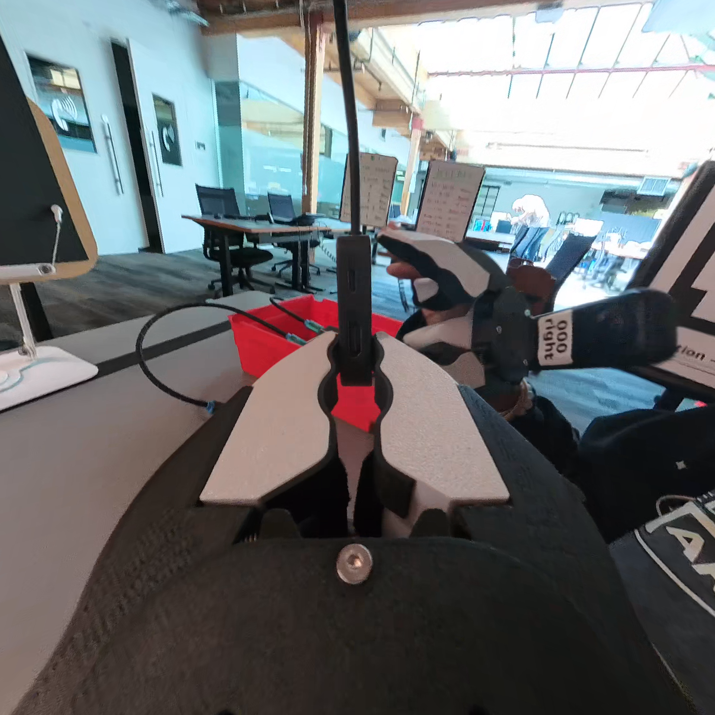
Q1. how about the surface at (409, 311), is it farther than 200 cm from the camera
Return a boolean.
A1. true

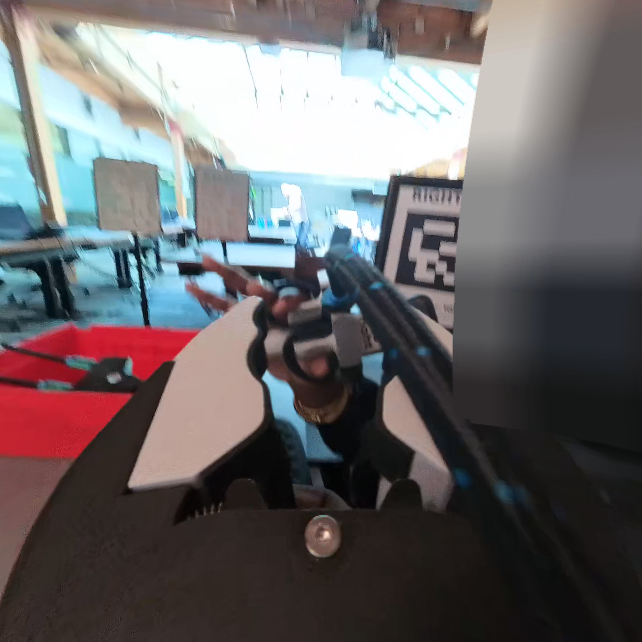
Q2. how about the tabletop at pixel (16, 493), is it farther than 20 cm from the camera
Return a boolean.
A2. true

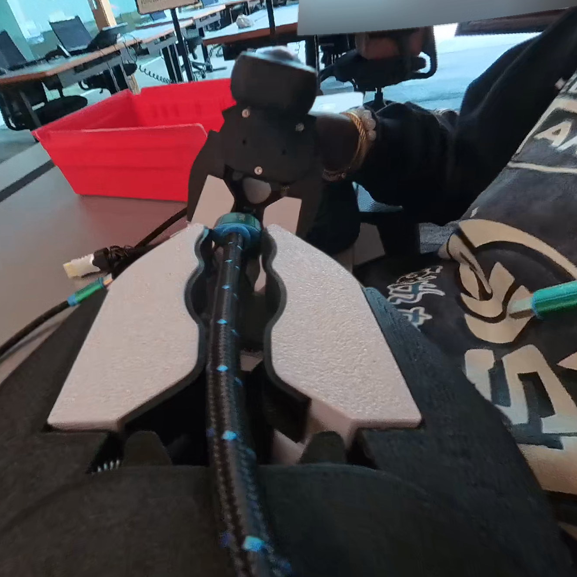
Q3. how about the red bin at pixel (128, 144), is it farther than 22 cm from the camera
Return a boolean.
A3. true

